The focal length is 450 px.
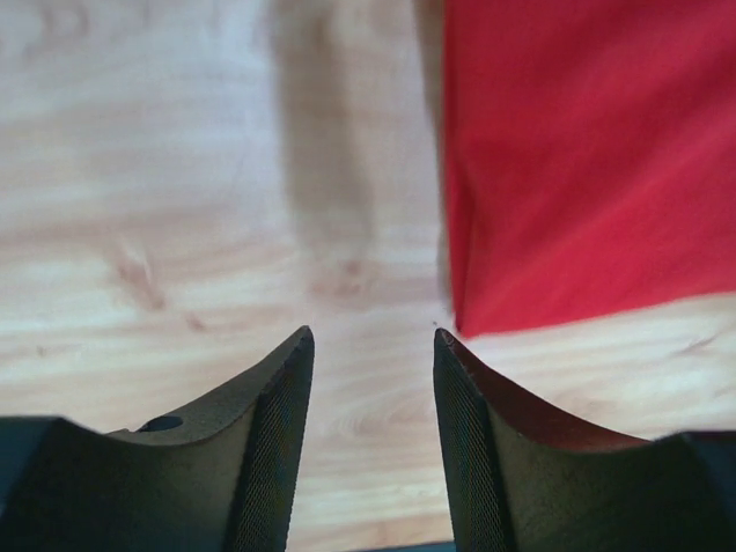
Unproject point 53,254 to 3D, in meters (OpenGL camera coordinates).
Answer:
(-0.127, 0.009, -0.183)

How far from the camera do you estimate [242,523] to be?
7.1 cm

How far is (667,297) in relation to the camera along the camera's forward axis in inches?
7.59

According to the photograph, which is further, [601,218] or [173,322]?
[173,322]

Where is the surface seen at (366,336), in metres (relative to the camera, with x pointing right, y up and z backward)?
(-0.001, -0.029, -0.220)

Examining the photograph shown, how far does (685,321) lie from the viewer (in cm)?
22.7

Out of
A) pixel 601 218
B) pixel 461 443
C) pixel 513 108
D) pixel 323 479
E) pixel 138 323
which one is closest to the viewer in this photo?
pixel 461 443

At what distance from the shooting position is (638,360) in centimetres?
24.3

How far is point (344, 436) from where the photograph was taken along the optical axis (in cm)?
26.9

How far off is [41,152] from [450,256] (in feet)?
0.518

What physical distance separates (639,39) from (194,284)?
0.601ft

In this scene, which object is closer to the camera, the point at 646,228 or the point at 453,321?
the point at 646,228

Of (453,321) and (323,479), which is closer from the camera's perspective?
(453,321)

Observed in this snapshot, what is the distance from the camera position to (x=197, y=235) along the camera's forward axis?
0.597 ft

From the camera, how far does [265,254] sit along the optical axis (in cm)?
18.9

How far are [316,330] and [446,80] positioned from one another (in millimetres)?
123

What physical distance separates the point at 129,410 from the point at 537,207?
0.228 m

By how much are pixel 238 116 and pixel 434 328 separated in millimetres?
128

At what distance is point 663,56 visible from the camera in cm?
13.4

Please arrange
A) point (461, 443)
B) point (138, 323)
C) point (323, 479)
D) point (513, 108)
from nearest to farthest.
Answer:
point (461, 443) → point (513, 108) → point (138, 323) → point (323, 479)

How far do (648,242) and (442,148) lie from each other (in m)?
0.090

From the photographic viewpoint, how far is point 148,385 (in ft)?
0.762

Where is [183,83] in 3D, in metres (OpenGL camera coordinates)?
(-0.060, 0.063, -0.148)
